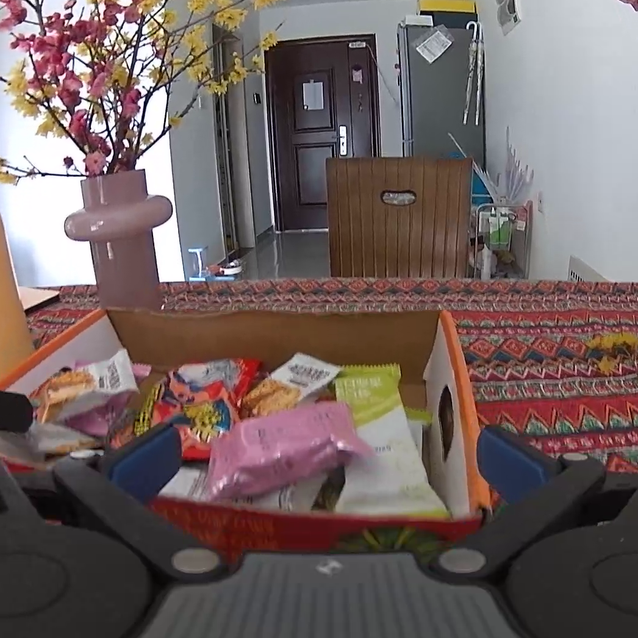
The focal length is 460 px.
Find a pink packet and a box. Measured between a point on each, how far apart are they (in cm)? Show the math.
Pink packet: at (263, 454), depth ≈ 22.0 cm
Box: at (422, 341), depth ≈ 37.8 cm
Difference across the image ≈ 12.2 cm
Depth difference = 37.8 − 22.0 = 15.8 cm
Distance = √(difference across the image² + depth difference²) = √(12.2² + 15.8²) = 20.0 cm
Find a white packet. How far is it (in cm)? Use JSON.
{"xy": [385, 484], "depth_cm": 22.0}
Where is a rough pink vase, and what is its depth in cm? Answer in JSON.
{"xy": [117, 220], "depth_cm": 50.2}
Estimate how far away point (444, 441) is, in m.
0.275
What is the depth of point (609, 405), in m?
0.334
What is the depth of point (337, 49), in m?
4.074
